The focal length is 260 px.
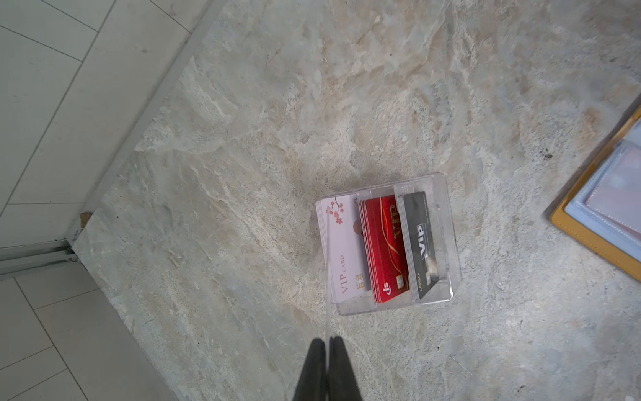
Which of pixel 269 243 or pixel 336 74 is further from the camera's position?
pixel 269 243

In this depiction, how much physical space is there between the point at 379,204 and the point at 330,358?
6.42 inches

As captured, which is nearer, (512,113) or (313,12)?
(512,113)

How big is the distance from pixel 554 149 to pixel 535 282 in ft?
0.39

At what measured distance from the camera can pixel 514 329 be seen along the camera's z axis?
24.6cm

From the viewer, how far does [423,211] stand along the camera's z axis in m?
0.25

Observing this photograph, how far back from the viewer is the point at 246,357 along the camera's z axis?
0.33 meters

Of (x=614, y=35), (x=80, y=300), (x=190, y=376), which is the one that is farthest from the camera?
(x=80, y=300)

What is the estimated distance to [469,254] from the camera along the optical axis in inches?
10.07

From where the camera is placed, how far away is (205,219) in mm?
345

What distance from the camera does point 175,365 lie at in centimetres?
36.5

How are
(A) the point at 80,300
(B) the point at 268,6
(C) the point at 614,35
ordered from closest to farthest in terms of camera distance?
(C) the point at 614,35
(B) the point at 268,6
(A) the point at 80,300

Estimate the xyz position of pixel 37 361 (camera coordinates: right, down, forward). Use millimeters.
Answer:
(-379, 201, 347)

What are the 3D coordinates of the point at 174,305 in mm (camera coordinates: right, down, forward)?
(-203, 137, 363)

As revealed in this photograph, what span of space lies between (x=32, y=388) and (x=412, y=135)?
1.792 ft

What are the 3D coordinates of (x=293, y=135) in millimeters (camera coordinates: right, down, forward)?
(-32, -72, 307)

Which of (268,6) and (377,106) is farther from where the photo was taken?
(268,6)

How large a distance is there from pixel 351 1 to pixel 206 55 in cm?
19.1

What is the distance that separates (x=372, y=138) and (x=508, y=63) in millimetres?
141

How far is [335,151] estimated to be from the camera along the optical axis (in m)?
0.29

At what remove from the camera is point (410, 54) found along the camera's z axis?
268 millimetres

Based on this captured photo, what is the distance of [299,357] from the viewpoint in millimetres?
311

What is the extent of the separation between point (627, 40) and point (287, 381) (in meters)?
0.47
